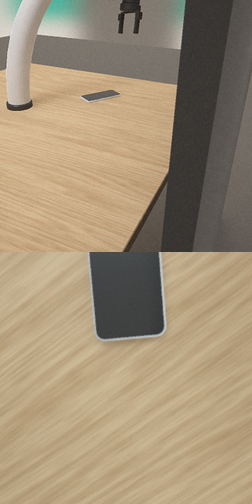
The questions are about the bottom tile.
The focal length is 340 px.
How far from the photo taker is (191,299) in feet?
1.120

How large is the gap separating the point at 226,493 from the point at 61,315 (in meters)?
0.255

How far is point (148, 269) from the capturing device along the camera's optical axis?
0.335 m

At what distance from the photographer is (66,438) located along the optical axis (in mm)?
370

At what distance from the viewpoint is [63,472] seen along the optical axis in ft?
1.227

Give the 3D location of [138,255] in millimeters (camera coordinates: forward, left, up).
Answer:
(335, -12, 121)

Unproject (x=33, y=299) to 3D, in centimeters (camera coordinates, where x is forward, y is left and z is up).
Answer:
(35.9, 9.9, 8.4)

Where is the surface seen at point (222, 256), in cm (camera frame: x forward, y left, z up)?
(33.5, -9.5, 11.9)

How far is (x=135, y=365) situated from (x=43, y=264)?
0.471ft

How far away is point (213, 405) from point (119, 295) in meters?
0.148

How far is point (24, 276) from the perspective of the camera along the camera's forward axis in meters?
0.357

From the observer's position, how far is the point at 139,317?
341mm

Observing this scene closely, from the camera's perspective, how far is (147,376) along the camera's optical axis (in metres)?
0.354

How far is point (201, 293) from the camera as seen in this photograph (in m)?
0.340

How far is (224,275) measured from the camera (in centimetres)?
33.6
